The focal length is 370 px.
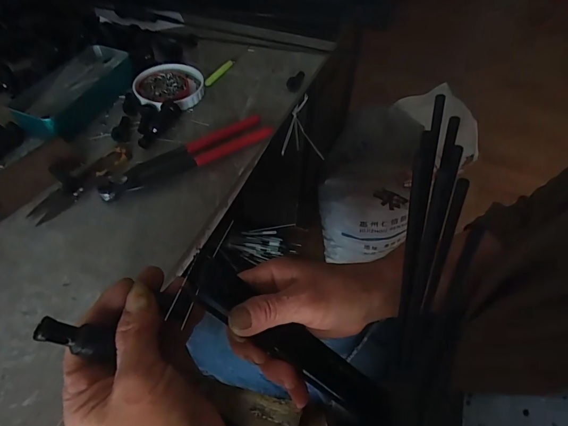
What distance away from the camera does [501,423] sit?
0.687 feet

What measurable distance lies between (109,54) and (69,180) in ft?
0.713

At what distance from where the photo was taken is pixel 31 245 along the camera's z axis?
1.142ft

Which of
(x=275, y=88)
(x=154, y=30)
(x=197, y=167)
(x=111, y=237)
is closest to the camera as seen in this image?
(x=111, y=237)

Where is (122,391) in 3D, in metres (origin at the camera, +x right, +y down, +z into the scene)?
(-0.084, 0.093, 0.192)

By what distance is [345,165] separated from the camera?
1055 mm

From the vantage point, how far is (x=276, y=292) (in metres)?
0.272

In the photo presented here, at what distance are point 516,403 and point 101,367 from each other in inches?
9.29

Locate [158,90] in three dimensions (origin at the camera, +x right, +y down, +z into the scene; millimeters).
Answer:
(-167, -164, 491)

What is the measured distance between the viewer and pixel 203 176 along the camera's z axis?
40.0cm

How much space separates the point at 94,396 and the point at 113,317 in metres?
0.045

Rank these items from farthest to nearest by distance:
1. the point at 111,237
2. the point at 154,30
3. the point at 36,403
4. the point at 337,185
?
the point at 337,185 → the point at 154,30 → the point at 111,237 → the point at 36,403

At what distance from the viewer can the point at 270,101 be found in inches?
19.26

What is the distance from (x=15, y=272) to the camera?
0.331 m

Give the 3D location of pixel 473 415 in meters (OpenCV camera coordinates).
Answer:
(0.123, 0.131, 0.237)

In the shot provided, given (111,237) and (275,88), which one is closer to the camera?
(111,237)

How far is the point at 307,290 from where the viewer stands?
0.258 m

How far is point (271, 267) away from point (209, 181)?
0.156 metres

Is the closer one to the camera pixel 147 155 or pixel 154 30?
pixel 147 155

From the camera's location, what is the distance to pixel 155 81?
504 millimetres

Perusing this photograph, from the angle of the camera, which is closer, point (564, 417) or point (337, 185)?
point (564, 417)

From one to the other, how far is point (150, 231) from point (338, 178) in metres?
0.720

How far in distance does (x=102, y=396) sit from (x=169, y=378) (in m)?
0.038
